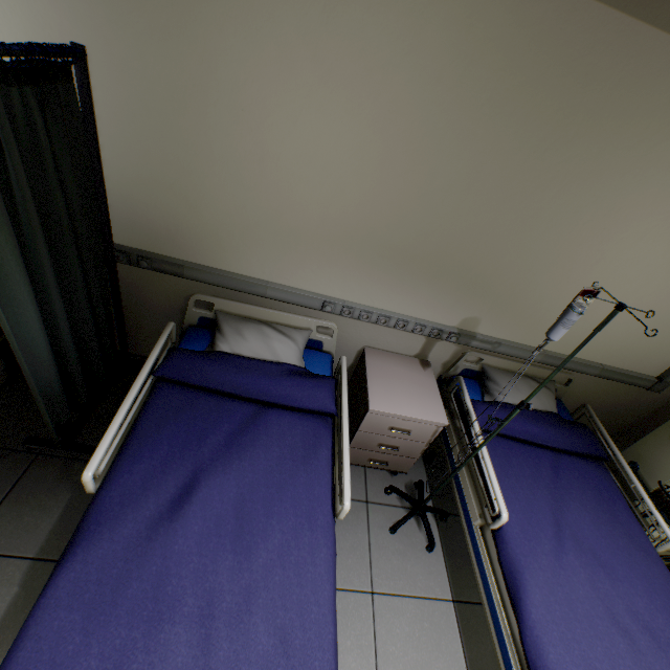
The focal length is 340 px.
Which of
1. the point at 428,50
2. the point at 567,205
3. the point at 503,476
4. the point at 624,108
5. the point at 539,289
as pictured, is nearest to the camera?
the point at 428,50

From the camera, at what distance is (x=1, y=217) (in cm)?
117

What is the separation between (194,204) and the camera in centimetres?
182

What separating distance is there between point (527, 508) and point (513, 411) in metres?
0.65

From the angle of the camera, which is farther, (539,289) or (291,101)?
(539,289)

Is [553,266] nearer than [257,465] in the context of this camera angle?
No

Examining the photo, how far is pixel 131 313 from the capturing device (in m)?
2.29

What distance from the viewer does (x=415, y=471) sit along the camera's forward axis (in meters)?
2.55

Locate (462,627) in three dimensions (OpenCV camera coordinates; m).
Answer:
(0.71, 1.63, 1.87)

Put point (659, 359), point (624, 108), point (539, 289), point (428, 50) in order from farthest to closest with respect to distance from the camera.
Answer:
point (659, 359), point (539, 289), point (624, 108), point (428, 50)

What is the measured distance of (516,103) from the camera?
1.51 metres

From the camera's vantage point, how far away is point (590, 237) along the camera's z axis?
6.24ft

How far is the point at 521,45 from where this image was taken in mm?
1390

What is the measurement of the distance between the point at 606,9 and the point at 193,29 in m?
1.65

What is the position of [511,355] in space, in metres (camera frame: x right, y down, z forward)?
(1.27, 0.15, 2.42)

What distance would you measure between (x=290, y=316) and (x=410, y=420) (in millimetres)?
987

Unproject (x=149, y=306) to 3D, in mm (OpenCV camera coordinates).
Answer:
(-1246, -193, 2246)

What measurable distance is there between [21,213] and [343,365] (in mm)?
1629

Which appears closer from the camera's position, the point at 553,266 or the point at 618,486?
the point at 553,266

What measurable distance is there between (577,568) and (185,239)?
268cm

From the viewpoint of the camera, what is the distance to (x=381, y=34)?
137 centimetres

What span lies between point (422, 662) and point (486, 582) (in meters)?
0.53

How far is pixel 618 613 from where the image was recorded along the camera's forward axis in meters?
1.54
